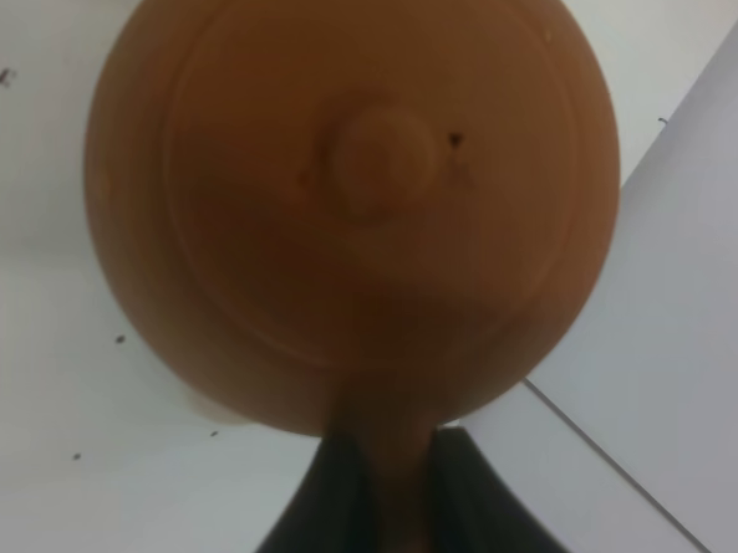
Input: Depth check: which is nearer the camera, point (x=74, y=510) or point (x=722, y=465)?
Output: Point (x=74, y=510).
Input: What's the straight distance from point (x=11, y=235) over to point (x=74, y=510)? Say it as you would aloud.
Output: One hundred thirty-four millimetres.
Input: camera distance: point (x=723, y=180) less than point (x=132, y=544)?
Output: No.
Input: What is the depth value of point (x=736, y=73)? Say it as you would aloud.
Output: Four hundred twenty-one millimetres.
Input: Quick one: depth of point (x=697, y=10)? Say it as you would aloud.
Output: Three hundred sixty-three millimetres.
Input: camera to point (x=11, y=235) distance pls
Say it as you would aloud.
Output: Two hundred one millimetres.
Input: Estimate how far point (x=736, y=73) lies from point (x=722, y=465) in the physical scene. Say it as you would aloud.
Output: Two hundred thirteen millimetres.
